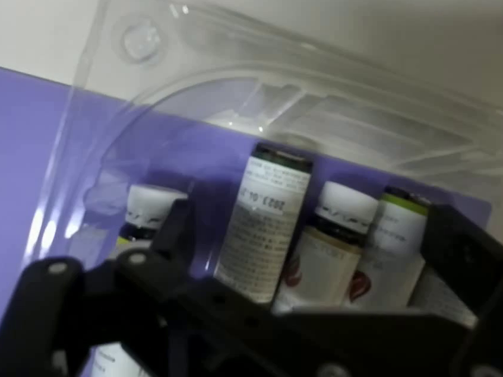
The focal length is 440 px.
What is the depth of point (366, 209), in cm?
16.2
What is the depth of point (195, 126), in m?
0.178
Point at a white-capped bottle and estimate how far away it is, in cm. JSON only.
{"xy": [323, 260], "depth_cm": 16.0}
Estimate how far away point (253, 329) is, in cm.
8.2
